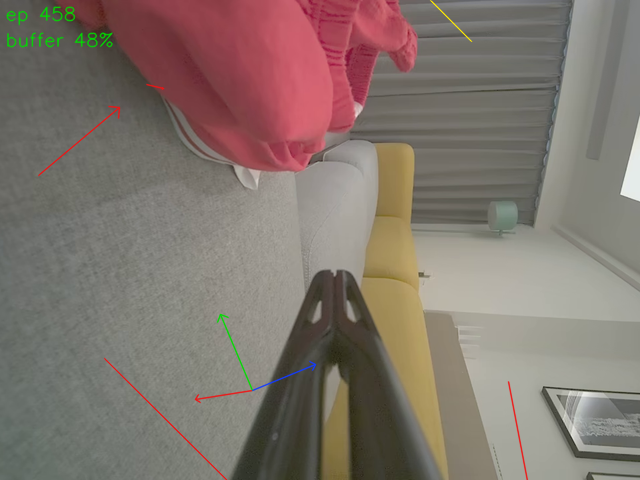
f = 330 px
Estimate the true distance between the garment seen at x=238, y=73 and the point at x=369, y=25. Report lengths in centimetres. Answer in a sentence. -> The direct distance between the garment seen at x=238, y=73 and the point at x=369, y=25 works out to 8 cm.
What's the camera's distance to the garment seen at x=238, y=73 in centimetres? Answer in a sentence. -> From the viewpoint of this photo, the garment seen at x=238, y=73 is 9 cm away.
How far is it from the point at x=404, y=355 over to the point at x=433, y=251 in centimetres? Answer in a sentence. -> The straight-line distance between the point at x=404, y=355 and the point at x=433, y=251 is 195 cm.
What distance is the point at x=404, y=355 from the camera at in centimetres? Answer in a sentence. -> The photo places the point at x=404, y=355 at a depth of 118 cm.
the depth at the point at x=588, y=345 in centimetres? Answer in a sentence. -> Measured from the camera, the point at x=588, y=345 is 187 cm away.
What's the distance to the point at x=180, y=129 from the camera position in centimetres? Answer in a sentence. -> From the viewpoint of this photo, the point at x=180, y=129 is 16 cm away.
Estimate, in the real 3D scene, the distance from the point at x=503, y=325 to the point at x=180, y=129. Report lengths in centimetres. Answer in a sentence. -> The Euclidean distance from the point at x=503, y=325 to the point at x=180, y=129 measures 222 cm.
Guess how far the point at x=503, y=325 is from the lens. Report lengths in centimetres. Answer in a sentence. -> The range from the camera to the point at x=503, y=325 is 194 cm.
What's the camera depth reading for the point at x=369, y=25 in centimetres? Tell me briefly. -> The scene depth at the point at x=369, y=25 is 14 cm.
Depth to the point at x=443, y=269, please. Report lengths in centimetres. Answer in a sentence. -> The point at x=443, y=269 has a depth from the camera of 258 cm.
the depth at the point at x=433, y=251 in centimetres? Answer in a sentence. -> From the look of it, the point at x=433, y=251 is 295 cm from the camera.
